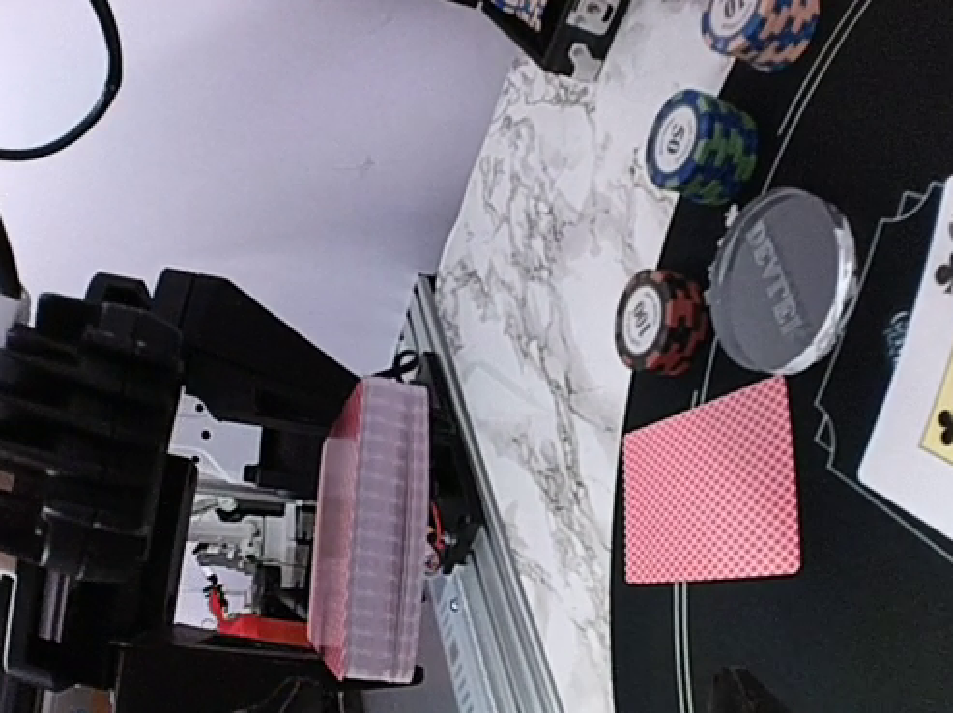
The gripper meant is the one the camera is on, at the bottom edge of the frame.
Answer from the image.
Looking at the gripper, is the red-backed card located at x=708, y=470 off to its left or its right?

Right

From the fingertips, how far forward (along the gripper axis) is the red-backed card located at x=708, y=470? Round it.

13cm

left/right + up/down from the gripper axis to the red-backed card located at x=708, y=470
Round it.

Right by 7cm, then down by 4cm

